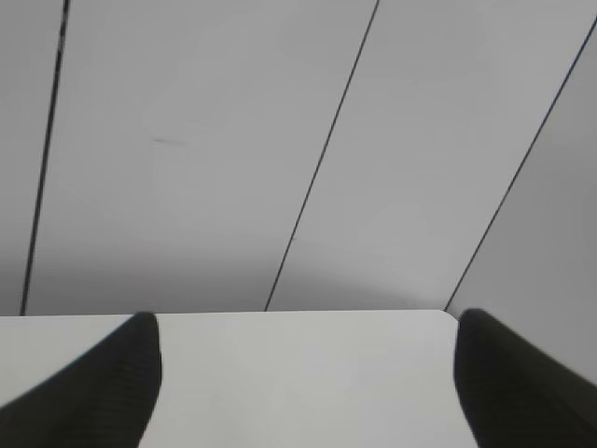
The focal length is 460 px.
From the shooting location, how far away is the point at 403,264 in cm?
73.5

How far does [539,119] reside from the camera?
66.3 centimetres

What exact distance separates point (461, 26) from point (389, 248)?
0.325 metres

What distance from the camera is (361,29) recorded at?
0.534 m

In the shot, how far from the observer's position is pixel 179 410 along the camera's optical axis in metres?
0.417

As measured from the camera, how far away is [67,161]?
511mm

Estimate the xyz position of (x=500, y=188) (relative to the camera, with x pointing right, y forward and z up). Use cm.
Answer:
(30.9, 70.8, 3.5)

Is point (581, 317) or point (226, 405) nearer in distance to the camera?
point (226, 405)

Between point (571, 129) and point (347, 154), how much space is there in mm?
306

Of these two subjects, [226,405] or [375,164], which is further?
[375,164]

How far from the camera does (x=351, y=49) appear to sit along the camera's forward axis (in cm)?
54.3

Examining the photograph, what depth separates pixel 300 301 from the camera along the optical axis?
714 mm

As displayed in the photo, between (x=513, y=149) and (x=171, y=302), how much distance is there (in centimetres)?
54.3

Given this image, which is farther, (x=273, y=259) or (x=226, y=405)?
(x=273, y=259)

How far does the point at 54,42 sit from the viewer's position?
454 mm

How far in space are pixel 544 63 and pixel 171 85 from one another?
0.486 meters

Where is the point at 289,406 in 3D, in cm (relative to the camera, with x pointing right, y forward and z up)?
(-1.0, 46.6, -19.8)

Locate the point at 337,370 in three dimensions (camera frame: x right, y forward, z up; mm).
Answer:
(45, 545, -189)

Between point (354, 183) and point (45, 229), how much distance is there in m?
0.389

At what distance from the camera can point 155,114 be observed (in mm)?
521

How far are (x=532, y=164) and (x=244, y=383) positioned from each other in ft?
1.648
